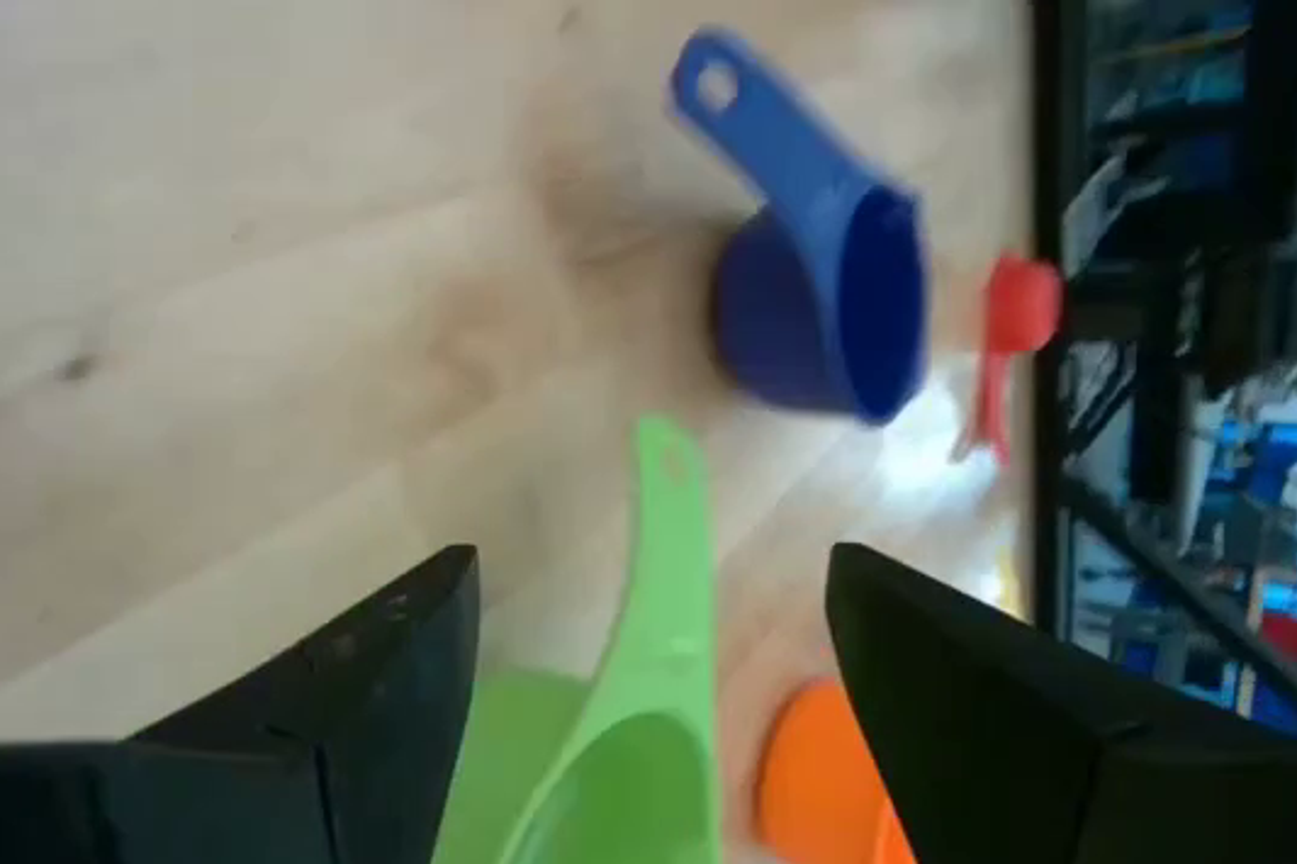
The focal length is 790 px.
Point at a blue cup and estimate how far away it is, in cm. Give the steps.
Pixel: (821, 278)
Opposite edges: (782, 80), (839, 411)
Size in the image = sqrt((839 - 782)^2 + (411 - 80)^2) = 336 px
True size: about 9.4 cm
Distance from the camera = focal length * true size / size in the image = 790 * 9.4 / 336 = 22.1 cm
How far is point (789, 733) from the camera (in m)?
0.31
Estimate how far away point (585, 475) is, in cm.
22.0
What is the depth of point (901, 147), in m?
0.36
